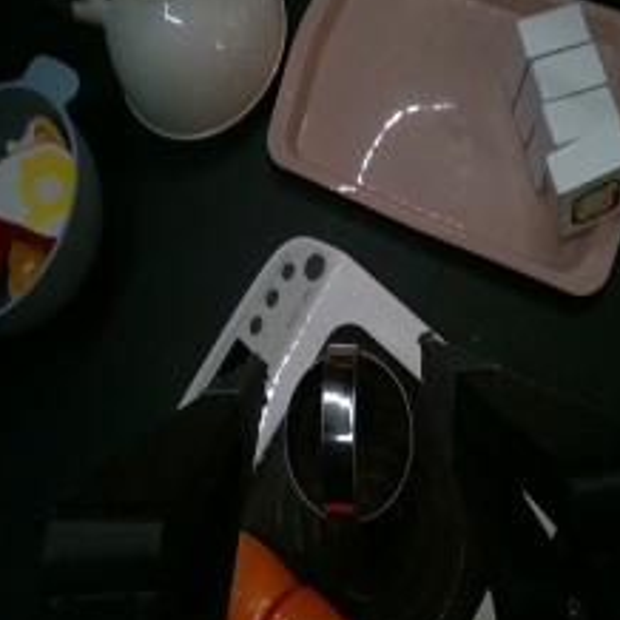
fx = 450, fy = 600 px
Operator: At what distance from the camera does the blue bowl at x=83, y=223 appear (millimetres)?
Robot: 251
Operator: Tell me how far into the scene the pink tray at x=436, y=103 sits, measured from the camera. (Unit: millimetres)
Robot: 273
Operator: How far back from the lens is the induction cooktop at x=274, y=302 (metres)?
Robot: 0.259
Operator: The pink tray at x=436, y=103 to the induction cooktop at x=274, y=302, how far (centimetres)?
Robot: 13.8
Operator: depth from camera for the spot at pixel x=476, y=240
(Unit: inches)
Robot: 9.7
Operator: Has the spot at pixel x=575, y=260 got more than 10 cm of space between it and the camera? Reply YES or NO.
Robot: YES
